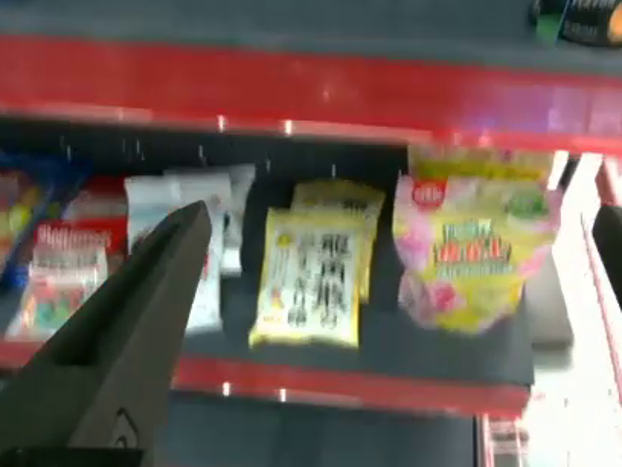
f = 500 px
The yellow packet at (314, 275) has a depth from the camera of 25.2 inches.
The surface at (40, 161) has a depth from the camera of 31.2 inches.
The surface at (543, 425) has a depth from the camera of 37.7 inches.
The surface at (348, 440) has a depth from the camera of 36.6 inches.
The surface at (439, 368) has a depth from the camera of 23.1 inches.
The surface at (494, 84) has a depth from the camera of 9.7 inches.
